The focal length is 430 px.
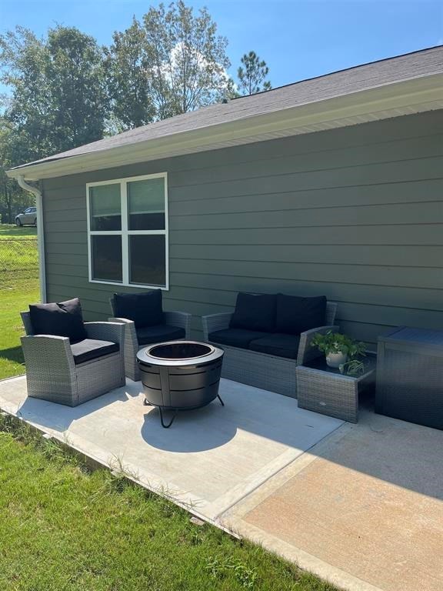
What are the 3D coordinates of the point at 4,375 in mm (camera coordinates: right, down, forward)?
(-2277, 834, 4504)

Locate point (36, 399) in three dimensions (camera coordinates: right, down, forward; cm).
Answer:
(-162, 91, 377)

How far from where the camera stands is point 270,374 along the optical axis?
153 inches

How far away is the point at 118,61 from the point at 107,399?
26.7m

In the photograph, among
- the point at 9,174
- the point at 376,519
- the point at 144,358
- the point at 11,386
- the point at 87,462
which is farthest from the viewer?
the point at 9,174

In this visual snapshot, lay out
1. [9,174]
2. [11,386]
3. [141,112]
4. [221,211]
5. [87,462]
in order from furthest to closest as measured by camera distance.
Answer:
[141,112], [9,174], [221,211], [11,386], [87,462]

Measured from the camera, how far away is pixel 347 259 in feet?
13.2

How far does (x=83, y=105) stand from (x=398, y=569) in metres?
28.8

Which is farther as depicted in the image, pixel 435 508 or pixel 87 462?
pixel 87 462

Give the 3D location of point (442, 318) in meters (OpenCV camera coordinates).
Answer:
(1.81, 0.19, 3.52)

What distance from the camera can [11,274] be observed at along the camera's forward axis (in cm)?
1207

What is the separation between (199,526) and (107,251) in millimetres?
4952

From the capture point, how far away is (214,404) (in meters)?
3.63

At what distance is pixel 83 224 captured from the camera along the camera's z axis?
21.9 feet

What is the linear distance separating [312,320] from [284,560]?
7.79 feet

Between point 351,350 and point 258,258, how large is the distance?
5.20ft

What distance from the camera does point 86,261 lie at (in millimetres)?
6715

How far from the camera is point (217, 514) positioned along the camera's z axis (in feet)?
7.10

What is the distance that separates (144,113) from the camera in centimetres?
2561

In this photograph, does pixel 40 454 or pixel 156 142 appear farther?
pixel 156 142

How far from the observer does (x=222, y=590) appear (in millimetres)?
1716

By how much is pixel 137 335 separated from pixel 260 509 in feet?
8.14
